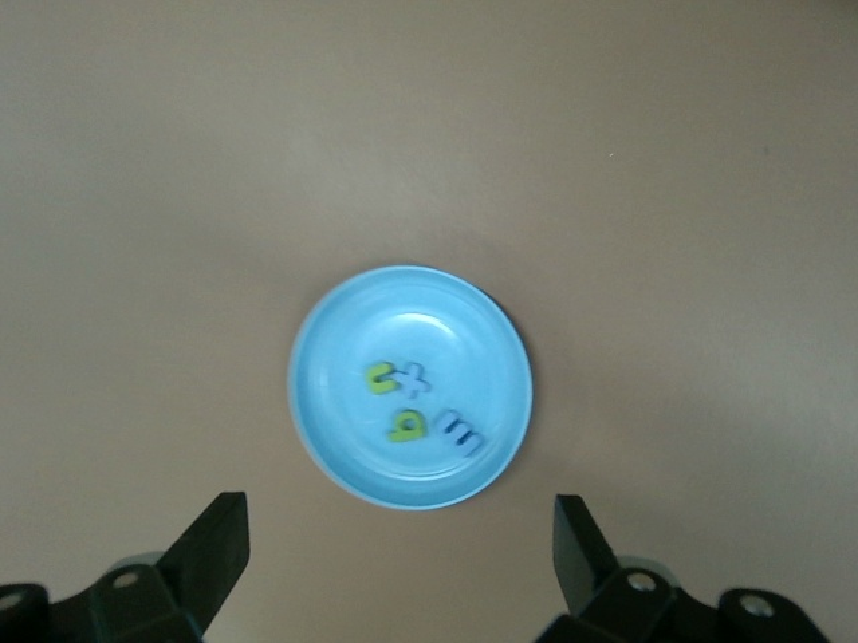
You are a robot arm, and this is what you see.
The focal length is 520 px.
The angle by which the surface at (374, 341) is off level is 1°.
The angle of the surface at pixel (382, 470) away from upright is 70°.
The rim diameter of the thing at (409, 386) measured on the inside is 19 cm.
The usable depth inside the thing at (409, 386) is 2 cm.
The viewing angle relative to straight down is 11°.
